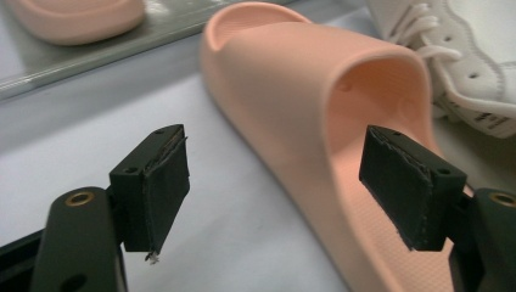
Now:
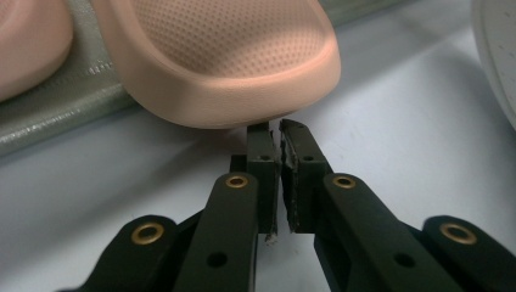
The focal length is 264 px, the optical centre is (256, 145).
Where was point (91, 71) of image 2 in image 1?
[154, 24]
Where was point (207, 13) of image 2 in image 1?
out of view
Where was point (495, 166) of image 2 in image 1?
hidden
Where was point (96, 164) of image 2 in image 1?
[162, 64]
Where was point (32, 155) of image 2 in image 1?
[132, 60]
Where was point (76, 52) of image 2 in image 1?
[145, 17]
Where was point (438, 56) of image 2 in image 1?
[355, 17]
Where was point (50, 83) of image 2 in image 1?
[136, 29]
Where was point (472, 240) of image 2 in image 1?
on the gripper
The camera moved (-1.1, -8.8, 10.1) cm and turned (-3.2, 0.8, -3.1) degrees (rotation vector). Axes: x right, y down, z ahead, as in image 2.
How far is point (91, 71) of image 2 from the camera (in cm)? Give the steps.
Same point in image 1: (154, 24)
Lens distortion: small
With the camera's turn undone = (154, 24) rotated by (3.2, -0.8, 3.1) degrees = (154, -1)
Shift in y = -1 - 71 = -72 px
Pixels from centre = -1 - 145 = -146 px
Depth = (focal length × move down - pixels from centre × move ahead) / shift = (264 × (-8.8) - (-146) × 10.1) / (-72) = (-2323.2 - (-1474.6)) / (-72) = -848.6 / (-72) = 11.8 cm
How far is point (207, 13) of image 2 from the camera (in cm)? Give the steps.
Same point in image 1: out of view, so can't triangulate
Estimated depth ≈ 7.9 cm
